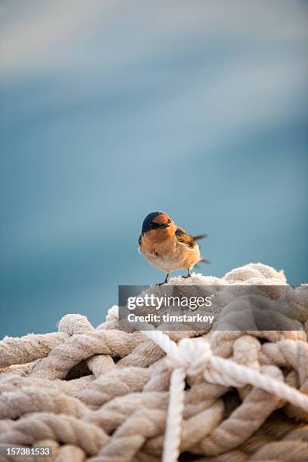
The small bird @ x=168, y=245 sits 29.6 inches from the camera.
